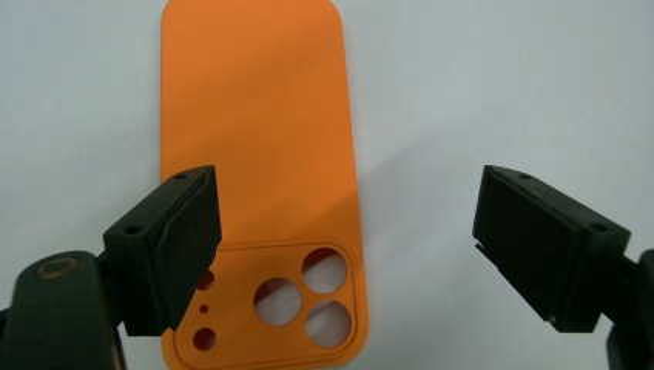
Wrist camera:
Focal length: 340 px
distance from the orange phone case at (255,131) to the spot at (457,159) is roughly 9.3 cm
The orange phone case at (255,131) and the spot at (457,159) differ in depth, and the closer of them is the orange phone case at (255,131).
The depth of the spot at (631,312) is 6.1 cm.
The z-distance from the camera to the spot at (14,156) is 13.0 cm.
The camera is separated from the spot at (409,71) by 16.1 cm.
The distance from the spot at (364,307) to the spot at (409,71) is 11.0 cm.
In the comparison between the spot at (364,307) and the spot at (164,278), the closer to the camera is the spot at (164,278).
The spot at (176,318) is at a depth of 7.2 cm.
